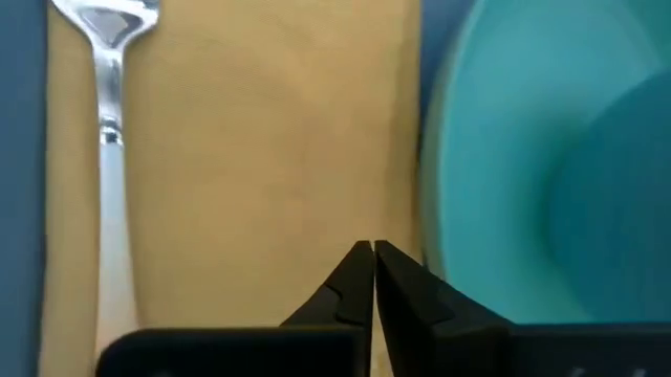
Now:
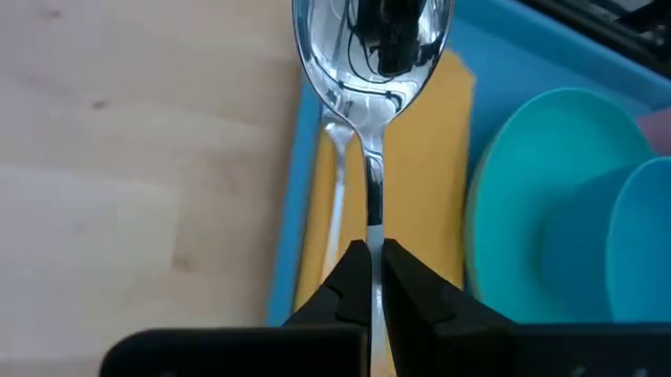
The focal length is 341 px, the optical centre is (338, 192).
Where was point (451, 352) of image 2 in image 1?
on the gripper
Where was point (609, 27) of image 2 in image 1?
out of view
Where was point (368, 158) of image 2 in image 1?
moved
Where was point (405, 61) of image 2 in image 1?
moved
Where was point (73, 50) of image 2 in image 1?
out of view
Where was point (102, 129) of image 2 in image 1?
out of view
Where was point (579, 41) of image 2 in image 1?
out of view
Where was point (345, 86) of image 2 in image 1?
out of view
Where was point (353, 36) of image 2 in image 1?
out of view
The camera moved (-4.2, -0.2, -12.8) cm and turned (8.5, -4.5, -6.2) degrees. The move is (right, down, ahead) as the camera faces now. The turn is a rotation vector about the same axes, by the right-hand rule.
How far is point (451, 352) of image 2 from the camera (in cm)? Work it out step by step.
Same point in image 1: it moves with the camera, so can't triangulate
Estimated depth ≈ 5.0 cm
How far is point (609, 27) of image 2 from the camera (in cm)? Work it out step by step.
Same point in image 1: out of view, so can't triangulate
Estimated depth ≈ 33.9 cm
